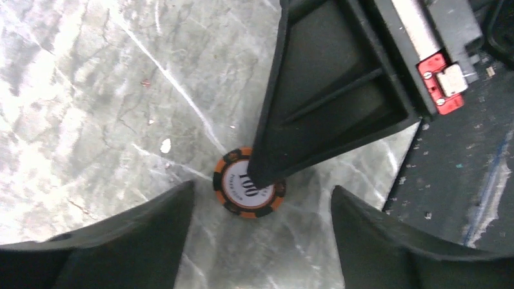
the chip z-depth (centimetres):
16
